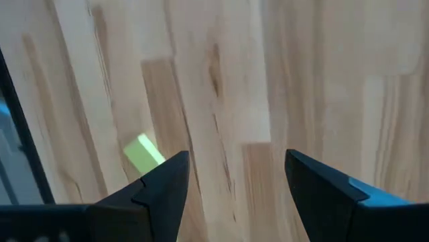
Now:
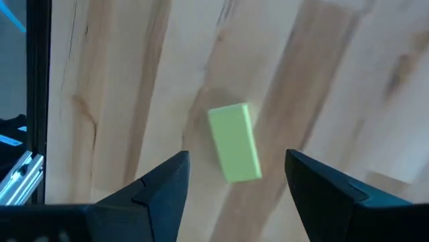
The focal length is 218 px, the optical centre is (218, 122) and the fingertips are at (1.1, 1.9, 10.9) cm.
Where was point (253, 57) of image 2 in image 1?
[134, 106]
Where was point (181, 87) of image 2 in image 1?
[107, 141]
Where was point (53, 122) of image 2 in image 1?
[54, 192]
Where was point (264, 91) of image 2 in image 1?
[150, 121]
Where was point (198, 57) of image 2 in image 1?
[107, 119]
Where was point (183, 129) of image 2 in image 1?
[121, 165]
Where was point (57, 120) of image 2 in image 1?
[56, 190]
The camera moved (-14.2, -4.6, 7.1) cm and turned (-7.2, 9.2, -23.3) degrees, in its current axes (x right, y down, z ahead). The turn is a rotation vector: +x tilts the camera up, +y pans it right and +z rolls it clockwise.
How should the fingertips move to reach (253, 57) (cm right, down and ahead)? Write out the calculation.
In image 1: (134, 106)
Lens distortion: small
Without the rotation = (134, 106) rotated by (7.2, -9.2, 23.3) degrees = (110, 33)
Shift in x = 110 - 253 = -143 px
Pixels from centre = 110 - 218 = -108 px
Depth = (focal length · move right - pixels from centre · move ahead) / shift = (218 · (-14.2) - (-108) · 7.1) / (-143) = (-3095.6 - (-766.8)) / (-143) = -2328.8 / (-143) = 16.3 cm
Right of the camera = (x - centre x) · depth / focal length = (253 - 218) · 16.3 / 218 = 2.6 cm
Down from the camera = (y - centre y) · depth / focal length = (57 - 122) · 16.3 / 218 = -4.9 cm
From the fingertips = (right, down, depth) - fingertips = (2.6, -4.9, 16.3) - (1.1, 1.9, 10.9) = (1.5, -6.8, 5.4) cm
Between the fingers? no
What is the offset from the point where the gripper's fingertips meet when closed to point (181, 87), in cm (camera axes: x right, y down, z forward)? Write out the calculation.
In image 1: (107, 141)
Lens distortion: small
Without the rotation = (107, 141) rotated by (7.2, -9.2, 23.3) degrees = (66, 57)
Shift in x = 66 - 181 = -115 px
Pixels from centre = 66 - 218 = -152 px
Depth = (focal length · move right - pixels from centre · move ahead) / shift = (218 · (-14.2) - (-152) · 7.1) / (-115) = (-3095.6 - (-1079.2)) / (-115) = -2016.4 / (-115) = 17.5 cm
Right of the camera = (x - centre x) · depth / focal length = (181 - 218) · 17.5 / 218 = -3.0 cm
Down from the camera = (y - centre y) · depth / focal length = (87 - 122) · 17.5 / 218 = -2.8 cm
From the fingertips = (right, down, depth) - fingertips = (-3.0, -2.8, 17.5) - (1.1, 1.9, 10.9) = (-4.1, -4.7, 6.6) cm
Between the fingers? no
